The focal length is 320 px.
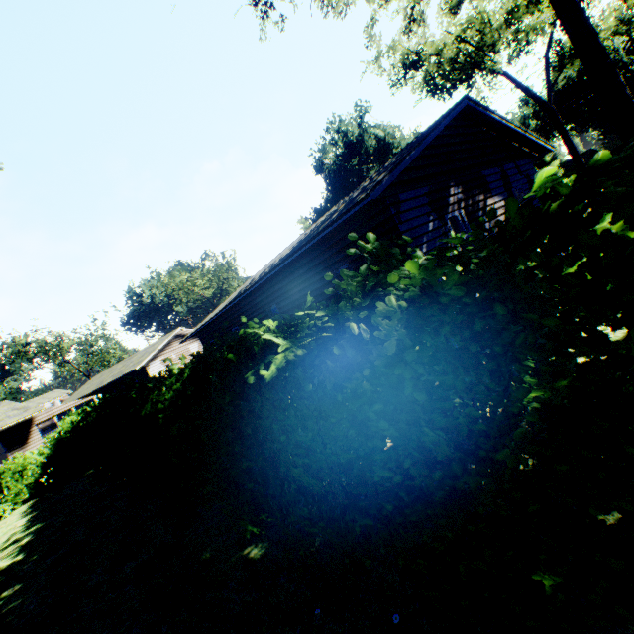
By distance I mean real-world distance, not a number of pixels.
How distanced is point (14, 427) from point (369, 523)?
3251cm

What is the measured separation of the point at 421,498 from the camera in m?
2.31

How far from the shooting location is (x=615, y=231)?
1421mm

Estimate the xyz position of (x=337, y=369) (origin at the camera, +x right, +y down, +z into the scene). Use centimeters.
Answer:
(15, 40, 237)

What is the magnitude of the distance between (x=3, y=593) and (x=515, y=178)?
64.1ft

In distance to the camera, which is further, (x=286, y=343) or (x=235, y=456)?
(x=235, y=456)

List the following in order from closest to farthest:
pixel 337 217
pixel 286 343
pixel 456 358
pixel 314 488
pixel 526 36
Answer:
1. pixel 456 358
2. pixel 286 343
3. pixel 314 488
4. pixel 337 217
5. pixel 526 36

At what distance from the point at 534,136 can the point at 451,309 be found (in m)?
15.2

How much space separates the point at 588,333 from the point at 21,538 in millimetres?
16455

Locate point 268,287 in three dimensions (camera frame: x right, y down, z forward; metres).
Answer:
(-2.04, -1.24, 13.47)

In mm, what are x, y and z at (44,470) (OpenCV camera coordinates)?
(-14649, 8215, 17016)

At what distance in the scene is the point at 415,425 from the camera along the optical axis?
7.48 feet

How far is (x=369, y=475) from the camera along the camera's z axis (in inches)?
98.3

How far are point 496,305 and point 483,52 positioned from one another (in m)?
33.1

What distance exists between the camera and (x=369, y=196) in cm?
654

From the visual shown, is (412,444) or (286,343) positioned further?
(286,343)

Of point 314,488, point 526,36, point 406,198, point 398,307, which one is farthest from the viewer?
point 526,36

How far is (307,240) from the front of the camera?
28.2 ft

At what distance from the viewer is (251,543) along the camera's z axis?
4.95 metres

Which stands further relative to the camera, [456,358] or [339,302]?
[339,302]

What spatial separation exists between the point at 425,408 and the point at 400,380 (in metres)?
0.30

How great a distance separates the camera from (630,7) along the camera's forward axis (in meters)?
22.3

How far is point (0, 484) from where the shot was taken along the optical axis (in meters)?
15.6
